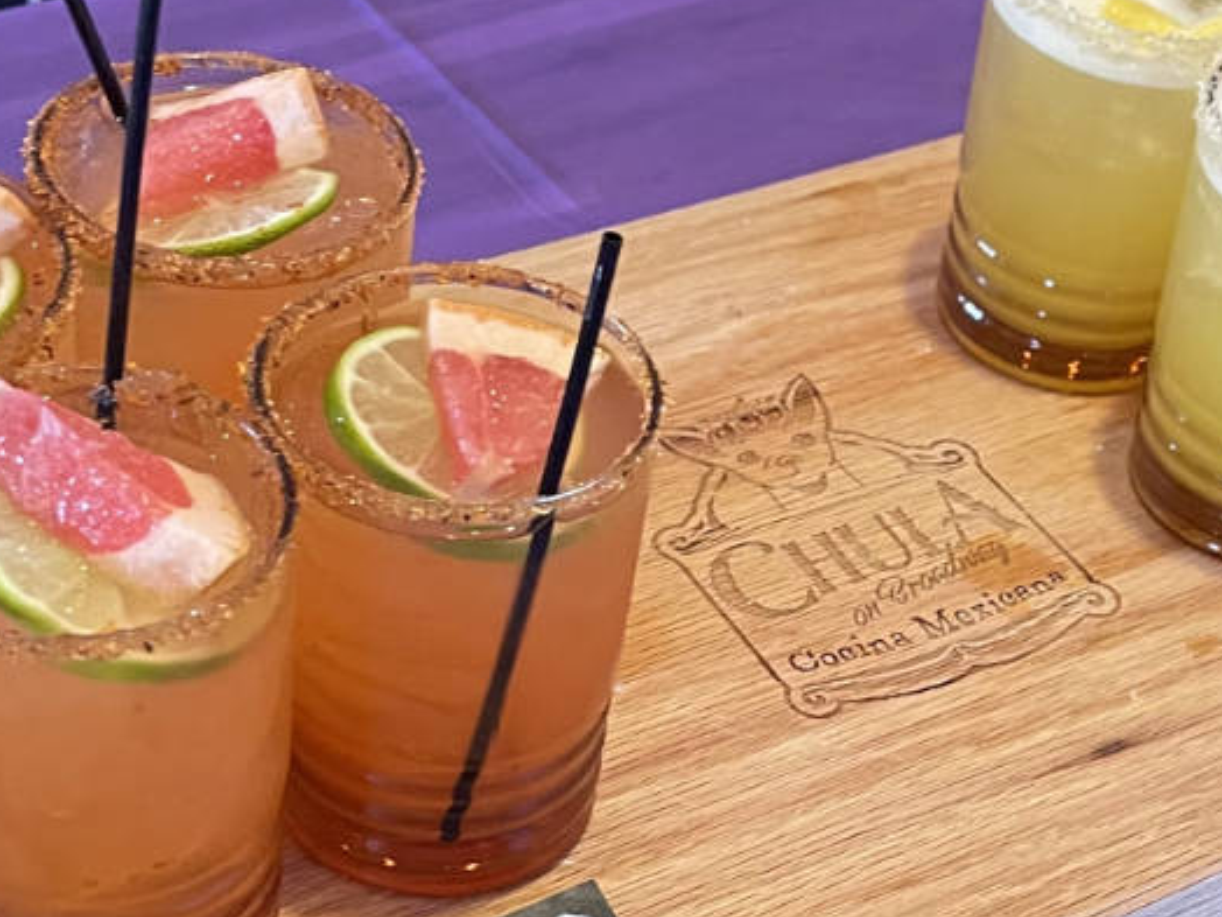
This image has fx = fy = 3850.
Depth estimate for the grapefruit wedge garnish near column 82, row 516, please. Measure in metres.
about 0.572 metres
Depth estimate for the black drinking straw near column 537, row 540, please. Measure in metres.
about 0.596 metres
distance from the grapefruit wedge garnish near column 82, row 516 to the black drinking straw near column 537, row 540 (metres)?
about 0.071 metres
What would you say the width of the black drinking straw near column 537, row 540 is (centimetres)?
about 0.4 centimetres
